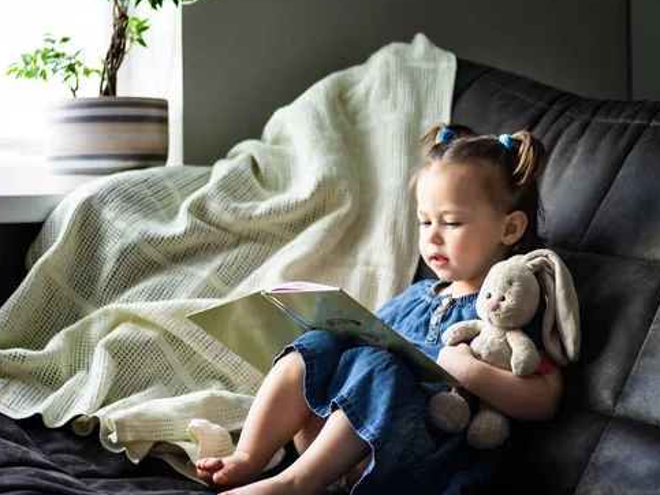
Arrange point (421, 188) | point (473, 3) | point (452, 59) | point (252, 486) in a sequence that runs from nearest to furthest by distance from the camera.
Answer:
point (252, 486)
point (421, 188)
point (452, 59)
point (473, 3)

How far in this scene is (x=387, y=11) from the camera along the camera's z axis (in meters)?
2.30

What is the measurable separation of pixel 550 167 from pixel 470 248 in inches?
9.9

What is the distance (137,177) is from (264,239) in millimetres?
263

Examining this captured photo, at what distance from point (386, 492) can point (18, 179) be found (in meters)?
1.29

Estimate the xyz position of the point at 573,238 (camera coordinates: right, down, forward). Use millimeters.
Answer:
(347, -13, 1531)

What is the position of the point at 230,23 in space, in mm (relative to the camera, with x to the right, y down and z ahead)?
(-202, -451, 2158)

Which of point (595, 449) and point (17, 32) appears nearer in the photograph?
point (595, 449)

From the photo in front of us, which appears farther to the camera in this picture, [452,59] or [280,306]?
[452,59]

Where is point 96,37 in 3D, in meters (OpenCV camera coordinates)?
(-0.51, -0.46, 2.32)

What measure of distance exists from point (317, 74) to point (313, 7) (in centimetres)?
14

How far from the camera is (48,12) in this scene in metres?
2.28

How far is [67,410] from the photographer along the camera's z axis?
161 centimetres

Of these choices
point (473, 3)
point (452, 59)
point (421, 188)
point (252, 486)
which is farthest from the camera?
point (473, 3)

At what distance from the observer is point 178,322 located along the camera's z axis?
1.69 meters

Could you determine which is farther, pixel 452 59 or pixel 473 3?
pixel 473 3

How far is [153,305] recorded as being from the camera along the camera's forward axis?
67.0 inches

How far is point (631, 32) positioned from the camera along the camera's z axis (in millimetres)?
2515

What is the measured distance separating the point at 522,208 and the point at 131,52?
1138 millimetres

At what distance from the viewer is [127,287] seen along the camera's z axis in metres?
1.84

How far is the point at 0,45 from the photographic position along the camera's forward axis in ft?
7.37

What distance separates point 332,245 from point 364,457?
57cm

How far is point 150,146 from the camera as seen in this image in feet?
6.78
